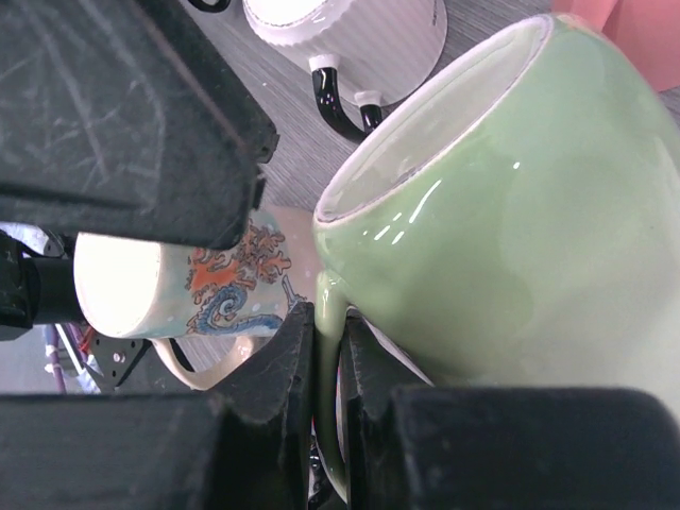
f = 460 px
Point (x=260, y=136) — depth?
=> ~5.8 inches
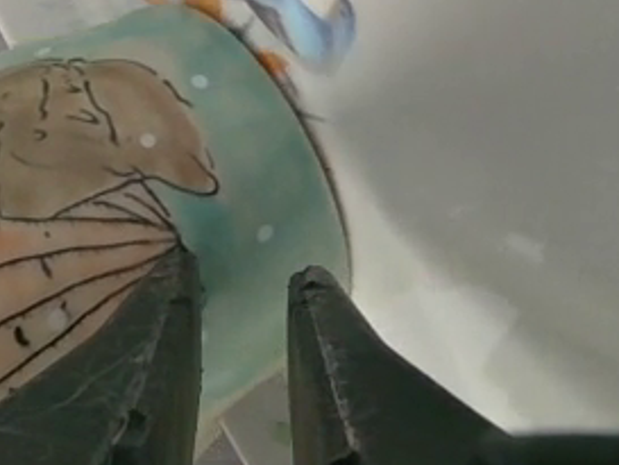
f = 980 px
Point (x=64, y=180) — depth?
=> ~5.8 inches
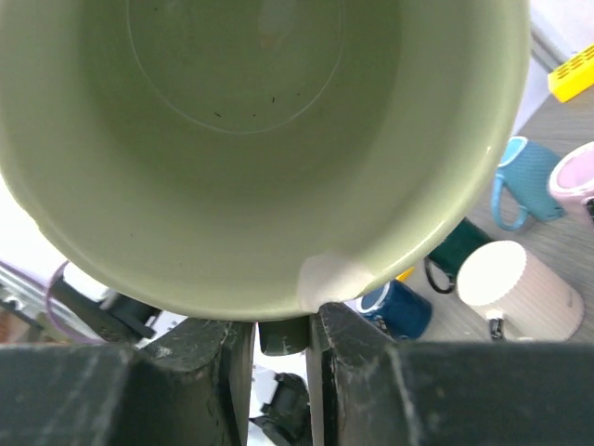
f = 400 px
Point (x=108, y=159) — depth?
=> ~4.2 inches
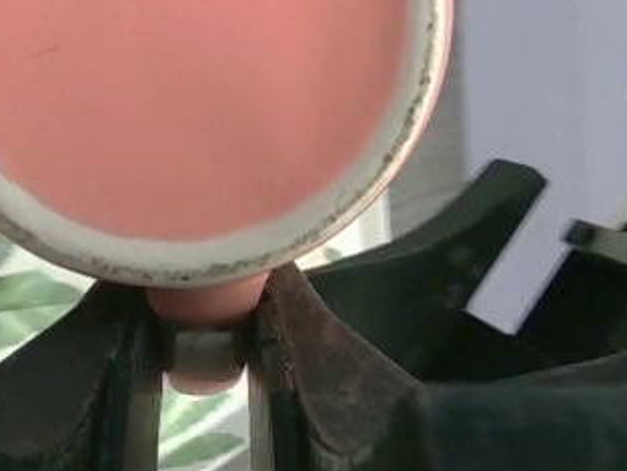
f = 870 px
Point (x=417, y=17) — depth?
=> ~3.4 inches
